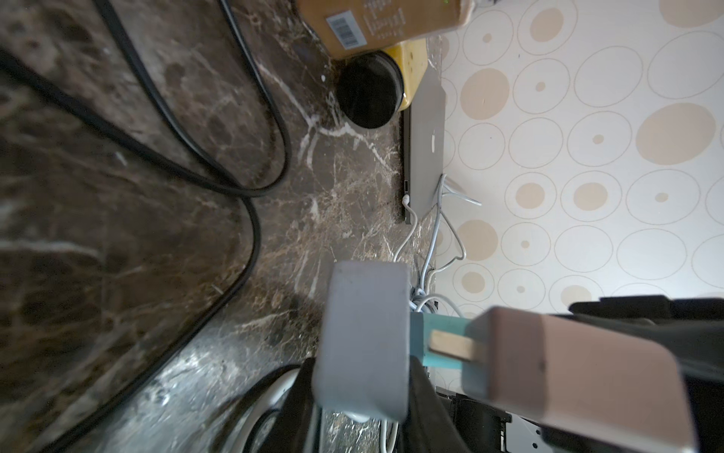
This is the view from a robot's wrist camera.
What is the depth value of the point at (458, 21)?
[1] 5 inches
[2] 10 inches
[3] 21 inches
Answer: 1
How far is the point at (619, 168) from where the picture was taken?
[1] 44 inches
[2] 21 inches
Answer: 2
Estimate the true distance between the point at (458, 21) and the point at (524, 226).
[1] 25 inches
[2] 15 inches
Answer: 1
